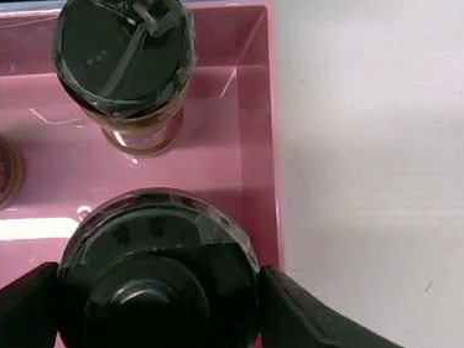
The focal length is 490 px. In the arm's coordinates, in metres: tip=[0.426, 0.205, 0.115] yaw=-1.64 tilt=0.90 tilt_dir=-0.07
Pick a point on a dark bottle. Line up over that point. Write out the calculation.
Dark bottle: pixel (158, 270)
Going straight down, the gripper lands at: (157, 276)
Error right in the image ~ 0.002 m
Error up in the image ~ 0.004 m
Image right, in the arm's axes = (cos(yaw), sin(yaw)) = (cos(-1.64), sin(-1.64)) = (-0.069, -0.998)
Image up, in the arm's axes = (-sin(yaw), cos(yaw)) = (0.998, -0.069)
Move = error right * image right + error up * image up = 0.002 * (-0.069, -0.998) + 0.004 * (0.998, -0.069) = (0.004, -0.002) m
Goal = tip + move = (0.426, 0.205) + (0.004, -0.002) = (0.430, 0.203) m
Distance to move = sqrt(0.004**2 + (-0.002)**2) = 0.004 m
Lined up to begin with (within 0.02 m)? 0.004 < 0.02, so yes
